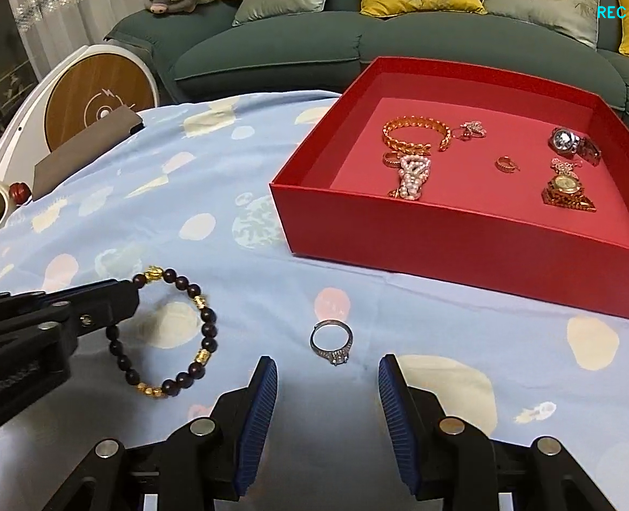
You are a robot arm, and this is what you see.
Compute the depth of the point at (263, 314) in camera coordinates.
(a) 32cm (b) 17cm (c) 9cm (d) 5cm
(b) 17cm
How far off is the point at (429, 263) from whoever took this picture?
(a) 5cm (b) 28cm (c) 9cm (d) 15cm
(d) 15cm
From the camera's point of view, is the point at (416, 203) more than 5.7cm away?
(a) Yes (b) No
(a) Yes
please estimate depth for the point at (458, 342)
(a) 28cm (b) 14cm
(b) 14cm
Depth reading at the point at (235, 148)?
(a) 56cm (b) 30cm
(b) 30cm
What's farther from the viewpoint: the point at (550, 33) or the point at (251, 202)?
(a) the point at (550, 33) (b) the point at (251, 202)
(a) the point at (550, 33)
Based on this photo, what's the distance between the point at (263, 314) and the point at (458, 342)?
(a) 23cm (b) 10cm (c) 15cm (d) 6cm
(b) 10cm
